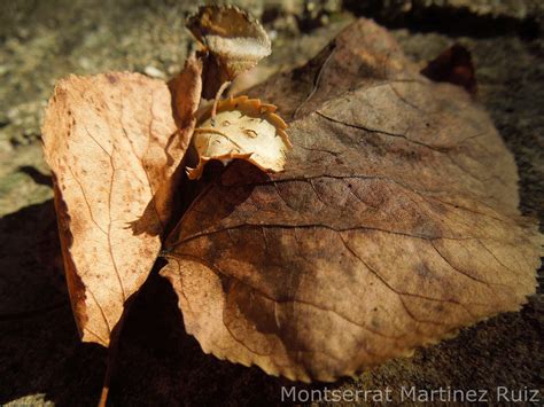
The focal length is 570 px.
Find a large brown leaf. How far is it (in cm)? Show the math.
Pixel: (114, 182)
Opposite edges: (91, 341), (130, 75)
Apparent size = √((130 - 91)² + (341 - 75)²) = 269 px
Actual size ≈ 5.8 cm
Distance from the camera = focal length × actual size / apparent size = 570 × 5.8 / 269 = 12.3 cm
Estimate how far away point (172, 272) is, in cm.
11.5
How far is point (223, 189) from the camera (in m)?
0.120
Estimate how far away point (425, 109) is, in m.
0.142
